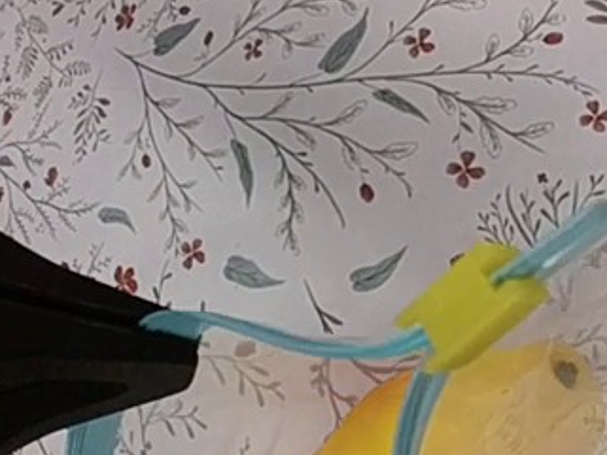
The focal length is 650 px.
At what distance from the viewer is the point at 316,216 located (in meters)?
0.272

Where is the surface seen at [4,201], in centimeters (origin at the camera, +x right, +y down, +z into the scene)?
(-19.5, -1.7, 39.0)

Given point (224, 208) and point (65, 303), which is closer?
point (65, 303)

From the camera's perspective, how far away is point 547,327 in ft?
0.705

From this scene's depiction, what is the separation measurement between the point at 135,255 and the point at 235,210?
0.209 feet

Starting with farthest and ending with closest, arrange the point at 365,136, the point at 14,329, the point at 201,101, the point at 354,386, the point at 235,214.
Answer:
1. the point at 201,101
2. the point at 235,214
3. the point at 365,136
4. the point at 354,386
5. the point at 14,329

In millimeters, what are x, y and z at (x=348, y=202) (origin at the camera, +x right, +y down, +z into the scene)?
(19, -10, 265)

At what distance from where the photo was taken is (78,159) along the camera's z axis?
35.9 cm

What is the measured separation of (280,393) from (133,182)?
0.140 m

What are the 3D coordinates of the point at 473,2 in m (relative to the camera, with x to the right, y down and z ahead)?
(0.071, -0.096, 0.257)

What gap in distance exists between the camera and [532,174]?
23.0cm

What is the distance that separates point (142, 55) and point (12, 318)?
27.6 cm

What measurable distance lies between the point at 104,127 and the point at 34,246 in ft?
0.271

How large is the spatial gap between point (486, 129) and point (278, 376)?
5.18 inches

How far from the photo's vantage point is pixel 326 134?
0.913 feet

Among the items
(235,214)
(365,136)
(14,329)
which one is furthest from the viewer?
(235,214)

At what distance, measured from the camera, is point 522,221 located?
0.747 feet

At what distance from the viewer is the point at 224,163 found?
0.994 feet

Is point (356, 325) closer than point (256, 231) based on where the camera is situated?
Yes

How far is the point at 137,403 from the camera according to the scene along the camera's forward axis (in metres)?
0.130

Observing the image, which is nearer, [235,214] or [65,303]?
[65,303]

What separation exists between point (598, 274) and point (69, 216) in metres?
0.277

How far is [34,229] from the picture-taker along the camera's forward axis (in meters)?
0.367
